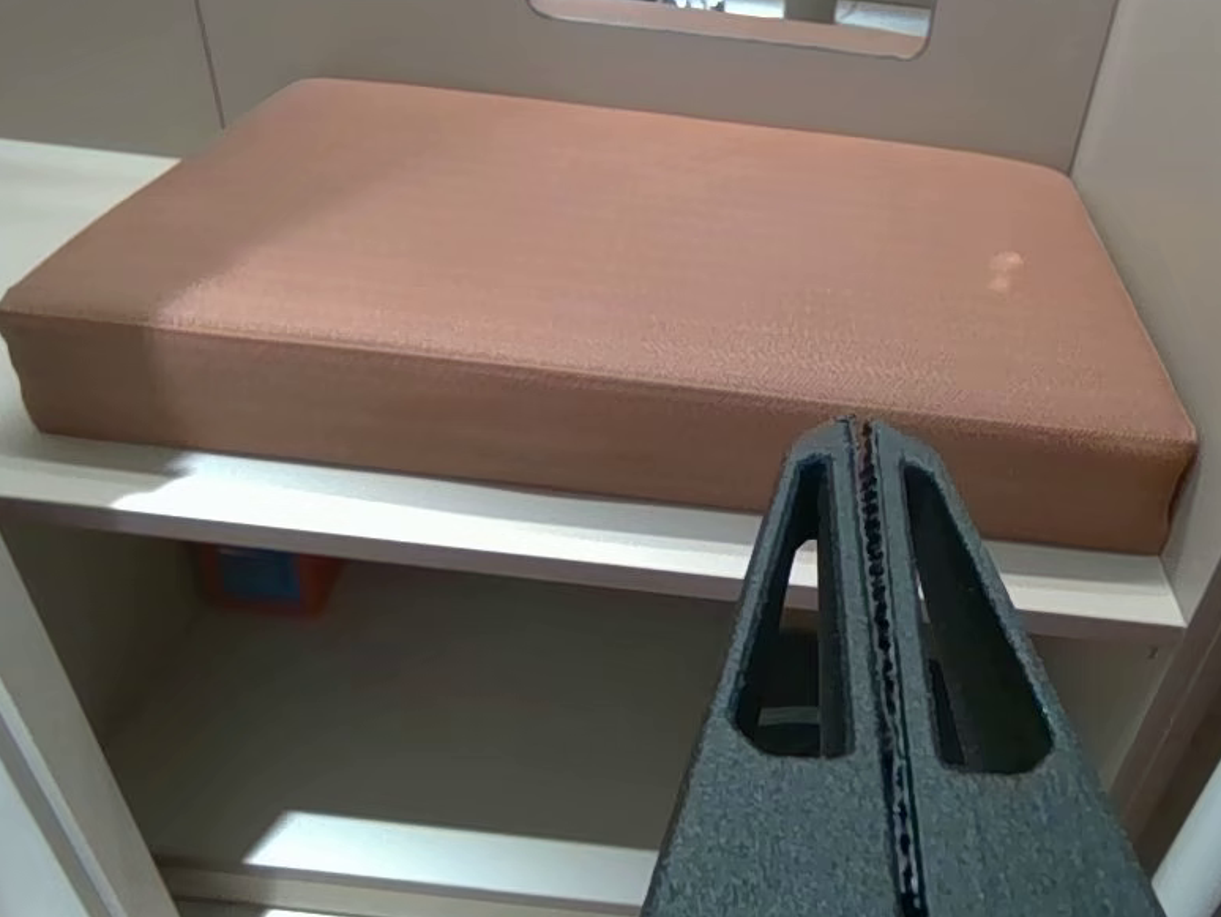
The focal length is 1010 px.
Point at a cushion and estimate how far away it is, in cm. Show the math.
Location: (595, 275)
Opposite edges: (68, 241), (1161, 364)
Size in the image = sqrt((1161 - 68)^2 + (364 - 241)^2) = 1100 px
True size ≈ 64.9 cm
Depth = focal length * true size / size in the image = 1010 * 64.9 / 1100 = 59.6 cm
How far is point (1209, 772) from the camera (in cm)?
61.8
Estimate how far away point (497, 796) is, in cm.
81.8
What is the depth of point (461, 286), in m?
0.58
